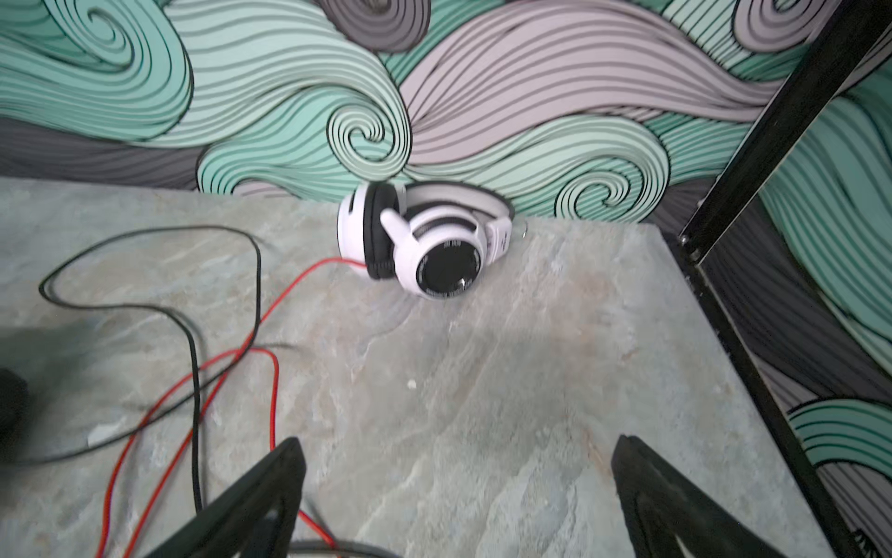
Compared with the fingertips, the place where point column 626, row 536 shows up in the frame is lower.
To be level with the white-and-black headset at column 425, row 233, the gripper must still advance 8 in.
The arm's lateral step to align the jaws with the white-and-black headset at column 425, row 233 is 1 in to the left.
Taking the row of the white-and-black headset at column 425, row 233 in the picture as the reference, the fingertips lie below it.
